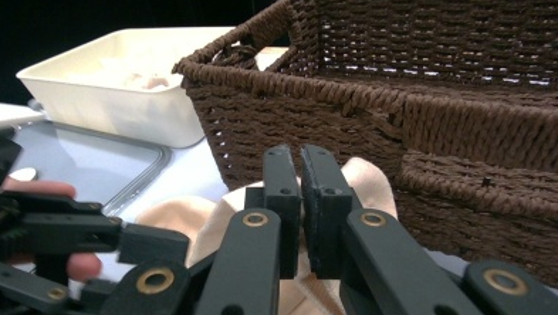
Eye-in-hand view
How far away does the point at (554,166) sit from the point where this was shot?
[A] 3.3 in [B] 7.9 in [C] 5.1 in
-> C
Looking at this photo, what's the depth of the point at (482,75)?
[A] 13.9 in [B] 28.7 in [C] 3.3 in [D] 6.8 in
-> A
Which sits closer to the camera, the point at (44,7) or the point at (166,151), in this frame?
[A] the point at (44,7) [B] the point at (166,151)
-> B
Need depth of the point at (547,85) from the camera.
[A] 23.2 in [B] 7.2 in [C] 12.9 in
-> C
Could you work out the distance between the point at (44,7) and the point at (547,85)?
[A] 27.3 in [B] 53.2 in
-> B
